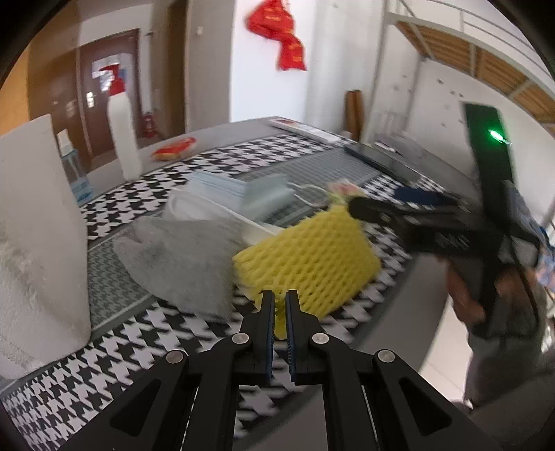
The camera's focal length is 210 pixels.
Find the depth of the rag at x=177, y=257. Tell me briefly.
Answer: It's about 15.8 cm away.
Need depth of the spot at pixel x=225, y=216 from the camera. Tell me briefly.
Answer: Approximately 17.3 cm.
From the camera's point of view, which is nearer: the spot at pixel x=392, y=308 or the spot at pixel x=355, y=180? Tell me briefly.
Answer: Looks like the spot at pixel x=392, y=308.
Estimate how far from the lens the spot at pixel x=439, y=313 is. Tell me briefly.
Answer: 15.2 cm.
Compute the depth of the spot at pixel x=197, y=328 in camera coordinates. Tell me briefly.
Answer: Depth: 13.7 cm.
